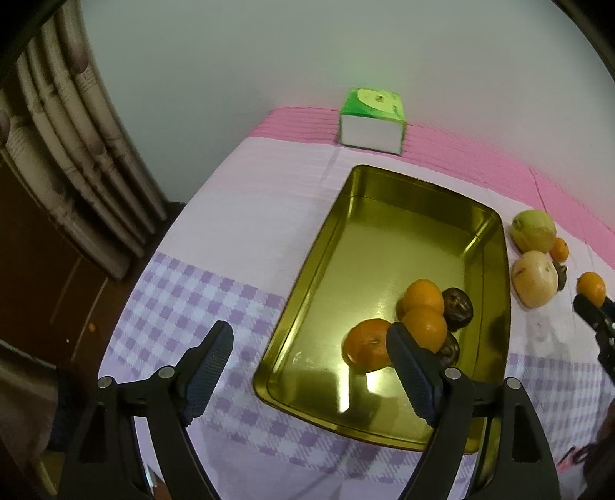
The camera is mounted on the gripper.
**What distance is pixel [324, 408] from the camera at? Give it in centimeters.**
16.7 centimetres

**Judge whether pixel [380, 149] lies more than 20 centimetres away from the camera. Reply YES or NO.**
YES

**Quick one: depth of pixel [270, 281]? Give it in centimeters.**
23.0 centimetres

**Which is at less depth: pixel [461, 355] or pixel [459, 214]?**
Pixel [461, 355]

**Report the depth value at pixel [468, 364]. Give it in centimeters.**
16.9 centimetres

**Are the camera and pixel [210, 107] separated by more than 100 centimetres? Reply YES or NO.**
NO

